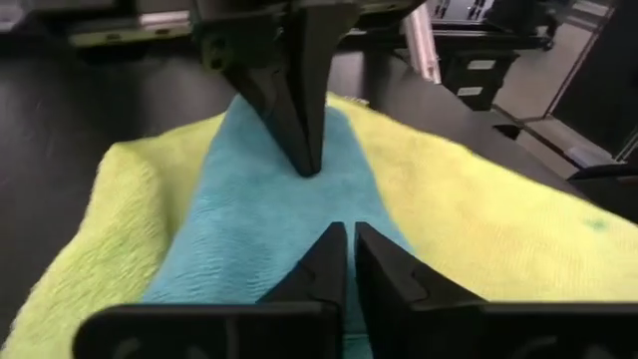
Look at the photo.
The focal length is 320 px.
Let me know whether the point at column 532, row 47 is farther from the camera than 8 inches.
yes

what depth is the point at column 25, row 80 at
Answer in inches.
10.7 inches

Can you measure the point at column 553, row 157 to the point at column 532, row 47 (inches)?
64.9 inches

